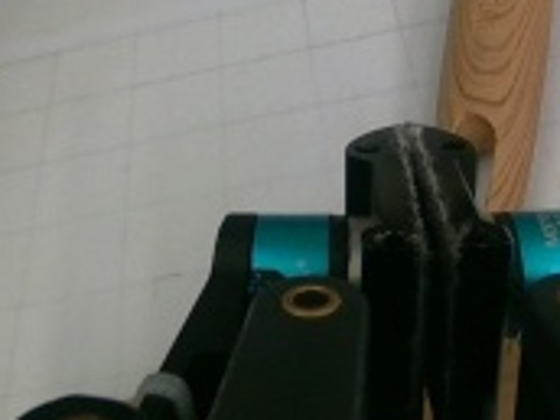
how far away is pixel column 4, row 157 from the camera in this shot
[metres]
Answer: 0.186
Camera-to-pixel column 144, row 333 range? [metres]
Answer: 0.149
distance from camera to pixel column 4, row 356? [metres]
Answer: 0.154
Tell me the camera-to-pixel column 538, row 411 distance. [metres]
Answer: 0.068
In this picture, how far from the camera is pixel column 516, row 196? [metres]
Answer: 0.132
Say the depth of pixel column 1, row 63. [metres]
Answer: 0.207
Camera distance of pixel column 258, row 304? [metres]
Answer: 0.070
